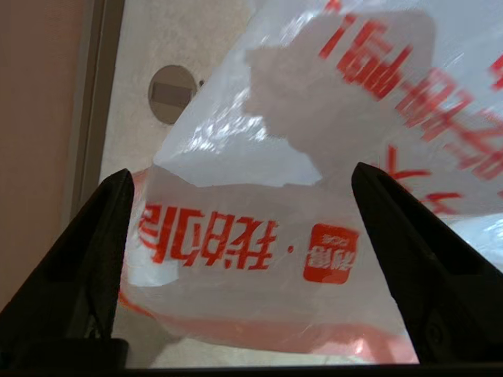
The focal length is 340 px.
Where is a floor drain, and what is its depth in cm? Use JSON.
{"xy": [171, 94], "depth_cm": 34.7}
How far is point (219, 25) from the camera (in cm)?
31.0
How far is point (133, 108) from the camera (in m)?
0.373
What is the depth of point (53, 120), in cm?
34.4
